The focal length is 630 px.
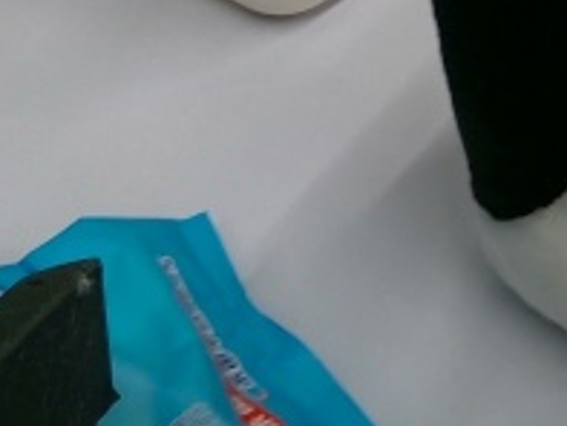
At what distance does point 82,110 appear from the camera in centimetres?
30.0

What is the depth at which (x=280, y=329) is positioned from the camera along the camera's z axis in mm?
191

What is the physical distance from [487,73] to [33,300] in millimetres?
125

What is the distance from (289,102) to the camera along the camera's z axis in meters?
0.292

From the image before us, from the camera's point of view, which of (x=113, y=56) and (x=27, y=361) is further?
(x=113, y=56)

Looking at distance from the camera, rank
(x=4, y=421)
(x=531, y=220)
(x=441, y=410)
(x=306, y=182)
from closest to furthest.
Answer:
(x=4, y=421), (x=531, y=220), (x=441, y=410), (x=306, y=182)

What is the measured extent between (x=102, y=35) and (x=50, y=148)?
78 millimetres

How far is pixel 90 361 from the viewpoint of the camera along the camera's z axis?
92 mm

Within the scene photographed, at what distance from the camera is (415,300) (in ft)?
0.742

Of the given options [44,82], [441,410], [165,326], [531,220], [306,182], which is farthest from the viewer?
[44,82]

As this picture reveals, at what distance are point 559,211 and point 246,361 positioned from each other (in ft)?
0.325

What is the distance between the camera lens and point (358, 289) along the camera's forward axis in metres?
0.231

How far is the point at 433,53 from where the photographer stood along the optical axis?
0.302 metres

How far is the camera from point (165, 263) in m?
0.186

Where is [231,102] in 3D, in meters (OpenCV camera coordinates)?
(-0.024, -0.051, 0.295)

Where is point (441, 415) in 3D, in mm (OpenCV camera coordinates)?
(52, 67, 201)

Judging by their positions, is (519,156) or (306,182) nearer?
(519,156)

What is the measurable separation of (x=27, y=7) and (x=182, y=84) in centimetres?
11.7

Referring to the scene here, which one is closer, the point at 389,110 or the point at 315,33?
the point at 389,110

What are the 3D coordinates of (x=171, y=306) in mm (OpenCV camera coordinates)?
(-29, 25, 165)

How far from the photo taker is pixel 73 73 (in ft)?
1.039

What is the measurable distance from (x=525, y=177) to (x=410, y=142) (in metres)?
0.101

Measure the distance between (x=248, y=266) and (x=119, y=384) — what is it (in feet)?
0.330
